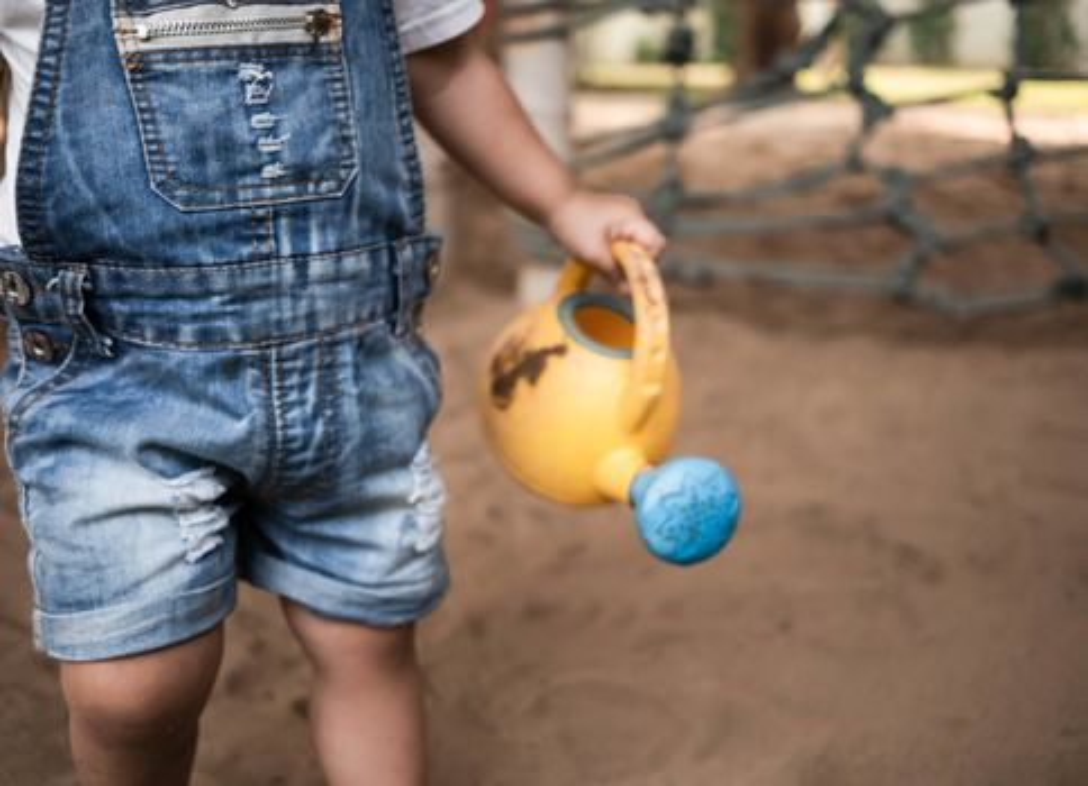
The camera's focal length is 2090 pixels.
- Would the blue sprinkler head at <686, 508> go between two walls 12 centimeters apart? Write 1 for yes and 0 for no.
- 1
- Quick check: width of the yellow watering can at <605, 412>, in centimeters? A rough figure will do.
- Approx. 11 centimeters.
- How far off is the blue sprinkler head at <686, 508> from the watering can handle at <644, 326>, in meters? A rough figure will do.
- Approx. 0.11 meters.
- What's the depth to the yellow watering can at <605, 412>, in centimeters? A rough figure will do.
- Approx. 113 centimeters.
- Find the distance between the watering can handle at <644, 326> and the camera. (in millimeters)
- Approx. 1093 millimeters.
